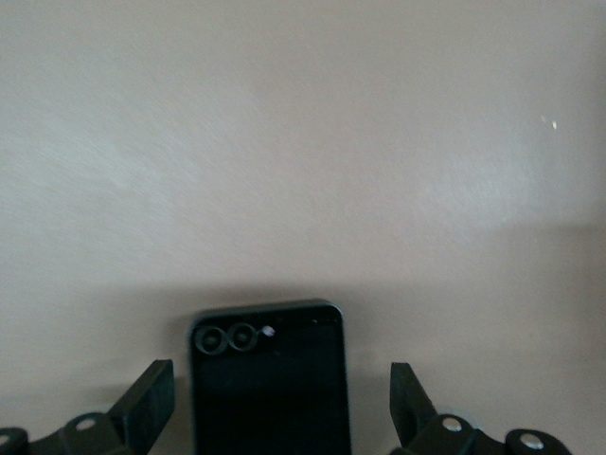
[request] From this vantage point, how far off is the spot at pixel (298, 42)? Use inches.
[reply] Roughly 7.3 inches.
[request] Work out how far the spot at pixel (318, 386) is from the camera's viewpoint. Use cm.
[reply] Maybe 15.5 centimeters.
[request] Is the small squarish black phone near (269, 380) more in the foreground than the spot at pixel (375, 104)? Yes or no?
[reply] Yes
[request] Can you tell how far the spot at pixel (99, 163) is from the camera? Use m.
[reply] Estimated at 0.162 meters.
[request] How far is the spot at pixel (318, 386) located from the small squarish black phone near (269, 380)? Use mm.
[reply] Best guess: 21 millimeters.
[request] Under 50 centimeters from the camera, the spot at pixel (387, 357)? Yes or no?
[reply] Yes
